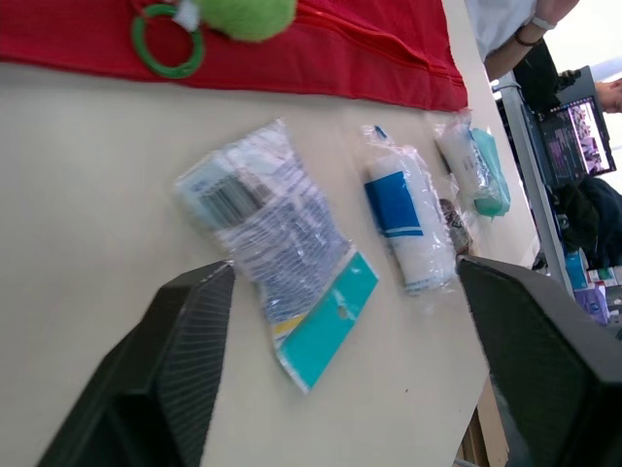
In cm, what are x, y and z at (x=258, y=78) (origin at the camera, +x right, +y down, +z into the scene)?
(-2.3, -6.5, 16.0)

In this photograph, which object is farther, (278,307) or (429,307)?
(429,307)

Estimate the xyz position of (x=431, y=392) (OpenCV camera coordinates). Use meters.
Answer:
(0.071, 0.095, 0.228)

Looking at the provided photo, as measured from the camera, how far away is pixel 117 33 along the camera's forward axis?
4.41 inches

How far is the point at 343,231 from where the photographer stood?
19.6 centimetres

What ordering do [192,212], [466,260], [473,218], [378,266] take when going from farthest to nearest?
[473,218]
[378,266]
[192,212]
[466,260]

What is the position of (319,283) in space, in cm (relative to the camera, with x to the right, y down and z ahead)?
(0.3, 2.0, 15.6)

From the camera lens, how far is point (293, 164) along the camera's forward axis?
0.484ft

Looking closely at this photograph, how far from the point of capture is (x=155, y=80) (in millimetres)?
123

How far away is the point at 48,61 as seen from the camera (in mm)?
97

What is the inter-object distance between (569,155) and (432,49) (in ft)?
3.367

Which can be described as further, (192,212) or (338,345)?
(338,345)

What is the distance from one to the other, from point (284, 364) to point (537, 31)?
107.7 centimetres

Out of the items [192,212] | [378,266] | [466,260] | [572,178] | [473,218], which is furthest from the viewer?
[572,178]

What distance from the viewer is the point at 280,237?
13.6 centimetres

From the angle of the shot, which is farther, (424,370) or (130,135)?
(424,370)

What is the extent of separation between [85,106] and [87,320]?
58 mm

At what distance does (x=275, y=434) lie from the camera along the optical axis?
0.132m

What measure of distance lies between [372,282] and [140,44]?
14.1cm

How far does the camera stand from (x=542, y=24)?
89.4 cm

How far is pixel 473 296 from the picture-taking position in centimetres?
9.5

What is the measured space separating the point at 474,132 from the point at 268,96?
10.95 inches

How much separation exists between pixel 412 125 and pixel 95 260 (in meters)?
0.263
